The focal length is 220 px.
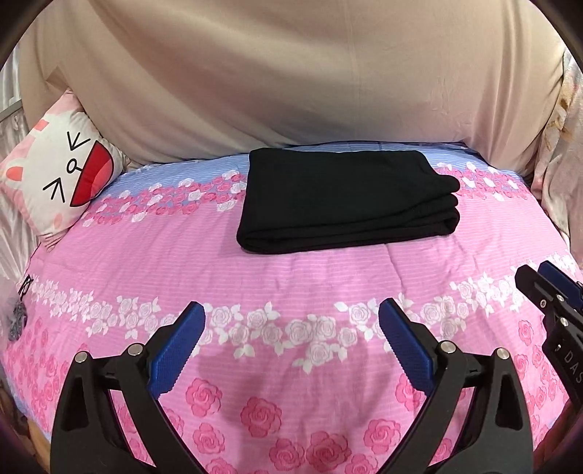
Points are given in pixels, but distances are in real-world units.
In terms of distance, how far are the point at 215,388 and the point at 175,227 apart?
0.262 meters

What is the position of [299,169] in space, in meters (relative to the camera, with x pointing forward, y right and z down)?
(0.347, 0.015, -0.107)

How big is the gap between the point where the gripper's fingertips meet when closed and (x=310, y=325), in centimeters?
9.9

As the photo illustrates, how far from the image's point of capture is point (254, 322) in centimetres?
21.7

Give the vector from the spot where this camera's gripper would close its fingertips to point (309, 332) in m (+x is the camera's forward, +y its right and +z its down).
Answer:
(0.076, 0.019, 0.059)

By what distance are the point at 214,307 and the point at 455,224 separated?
34.6cm

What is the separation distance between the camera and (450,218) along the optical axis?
26.5 centimetres

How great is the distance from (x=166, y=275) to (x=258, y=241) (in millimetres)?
136

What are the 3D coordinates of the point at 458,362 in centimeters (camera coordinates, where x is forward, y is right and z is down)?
(5.4, 6.0, 4.5)

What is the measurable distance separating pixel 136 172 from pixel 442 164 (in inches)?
31.84

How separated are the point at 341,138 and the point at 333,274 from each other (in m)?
0.328

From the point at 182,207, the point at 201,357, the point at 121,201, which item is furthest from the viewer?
the point at 121,201

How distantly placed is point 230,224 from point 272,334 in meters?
0.183

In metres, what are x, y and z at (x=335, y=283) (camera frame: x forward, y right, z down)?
(0.244, 0.050, 0.052)

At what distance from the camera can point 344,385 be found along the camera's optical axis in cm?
16.3

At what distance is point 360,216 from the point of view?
263 millimetres

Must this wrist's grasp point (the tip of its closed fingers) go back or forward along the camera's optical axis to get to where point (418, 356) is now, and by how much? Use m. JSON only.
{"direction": "back", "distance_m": 0.064}

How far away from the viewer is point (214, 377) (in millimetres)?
174

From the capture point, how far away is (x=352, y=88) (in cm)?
32.1

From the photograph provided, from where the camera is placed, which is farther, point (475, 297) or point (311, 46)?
point (311, 46)

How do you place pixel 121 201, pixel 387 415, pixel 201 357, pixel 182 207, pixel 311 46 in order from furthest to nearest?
pixel 121 201 > pixel 182 207 > pixel 311 46 > pixel 201 357 > pixel 387 415

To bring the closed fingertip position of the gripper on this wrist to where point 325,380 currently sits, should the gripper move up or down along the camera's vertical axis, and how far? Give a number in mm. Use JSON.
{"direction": "down", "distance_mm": 94}

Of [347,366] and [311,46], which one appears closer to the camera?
[347,366]

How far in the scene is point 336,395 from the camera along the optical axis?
6.21 inches

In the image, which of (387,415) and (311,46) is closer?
(387,415)

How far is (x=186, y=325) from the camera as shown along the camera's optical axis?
90 millimetres

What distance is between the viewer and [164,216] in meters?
0.363
